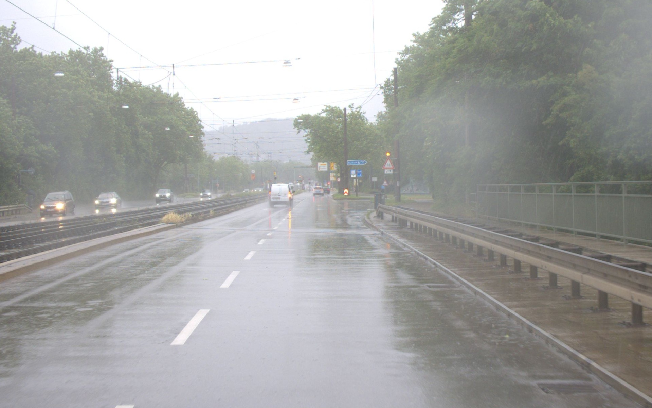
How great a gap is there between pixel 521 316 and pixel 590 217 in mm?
15354

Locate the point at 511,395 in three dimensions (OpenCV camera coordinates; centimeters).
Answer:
(136, 141, 844)

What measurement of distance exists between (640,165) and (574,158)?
31.7ft

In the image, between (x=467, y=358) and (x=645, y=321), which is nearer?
(x=467, y=358)

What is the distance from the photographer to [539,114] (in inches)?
2065

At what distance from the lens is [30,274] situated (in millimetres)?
18626

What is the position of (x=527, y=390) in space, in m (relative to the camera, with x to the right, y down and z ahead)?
(1.52, 1.41, 8.68)

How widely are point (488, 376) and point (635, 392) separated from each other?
4.19ft

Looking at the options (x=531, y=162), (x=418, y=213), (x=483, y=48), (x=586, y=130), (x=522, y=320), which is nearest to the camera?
(x=522, y=320)

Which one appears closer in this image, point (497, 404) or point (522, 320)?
point (497, 404)

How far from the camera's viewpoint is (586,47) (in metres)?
40.0

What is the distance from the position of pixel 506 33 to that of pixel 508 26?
46cm

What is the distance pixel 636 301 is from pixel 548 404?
105 inches

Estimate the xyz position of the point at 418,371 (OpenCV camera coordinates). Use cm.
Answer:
(78, 139, 953)

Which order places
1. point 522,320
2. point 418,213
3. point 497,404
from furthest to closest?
point 418,213 > point 522,320 > point 497,404

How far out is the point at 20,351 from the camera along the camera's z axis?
10.7 meters

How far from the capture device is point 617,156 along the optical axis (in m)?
36.2

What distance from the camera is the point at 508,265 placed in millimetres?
19201

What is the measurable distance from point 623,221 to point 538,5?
641 inches

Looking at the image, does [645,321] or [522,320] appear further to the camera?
[522,320]

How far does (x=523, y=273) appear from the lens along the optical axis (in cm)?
1783

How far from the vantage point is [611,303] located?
12.7 meters

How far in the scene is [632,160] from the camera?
1390 inches
